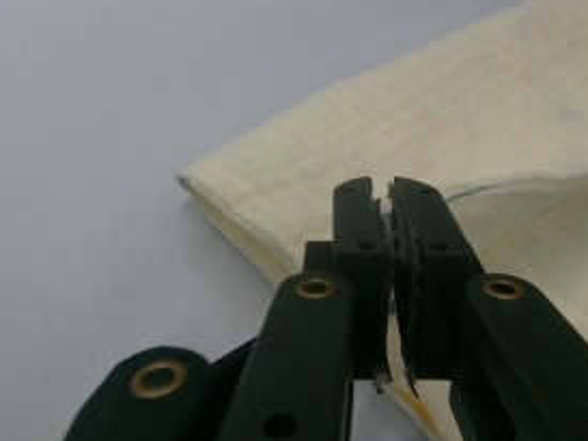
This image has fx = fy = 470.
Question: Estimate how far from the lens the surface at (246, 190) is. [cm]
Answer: Around 17.7cm.

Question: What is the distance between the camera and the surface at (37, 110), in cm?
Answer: It's 23.0cm away.

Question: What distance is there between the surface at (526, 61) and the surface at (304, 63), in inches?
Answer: ~4.3in

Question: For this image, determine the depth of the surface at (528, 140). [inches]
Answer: Maybe 7.2in.

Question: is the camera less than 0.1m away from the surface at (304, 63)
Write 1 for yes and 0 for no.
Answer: 0

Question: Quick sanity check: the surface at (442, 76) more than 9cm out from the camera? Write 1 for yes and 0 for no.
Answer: 1

